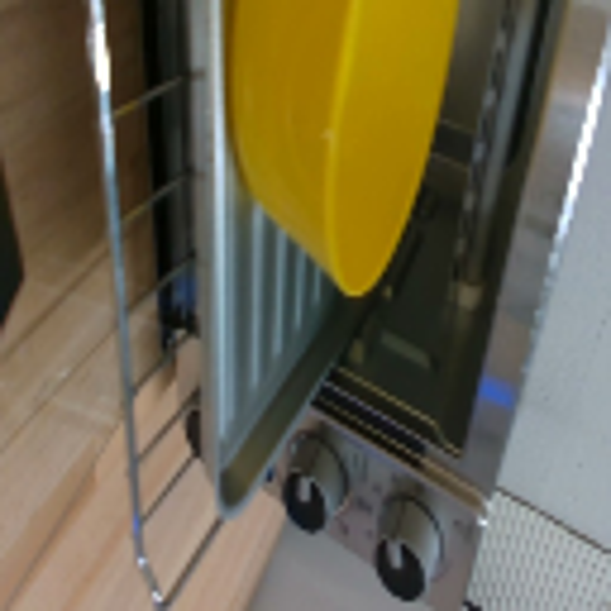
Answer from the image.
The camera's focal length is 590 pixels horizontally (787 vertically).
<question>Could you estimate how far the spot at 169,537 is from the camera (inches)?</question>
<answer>18.9 inches.</answer>
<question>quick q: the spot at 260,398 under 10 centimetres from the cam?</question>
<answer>Nope.</answer>
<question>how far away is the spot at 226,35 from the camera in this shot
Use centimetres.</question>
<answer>19.0 centimetres.</answer>
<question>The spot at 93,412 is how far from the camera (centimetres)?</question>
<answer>34.7 centimetres.</answer>
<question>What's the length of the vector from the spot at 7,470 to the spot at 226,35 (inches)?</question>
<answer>8.0 inches.</answer>
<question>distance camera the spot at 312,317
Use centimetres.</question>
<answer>33.5 centimetres.</answer>
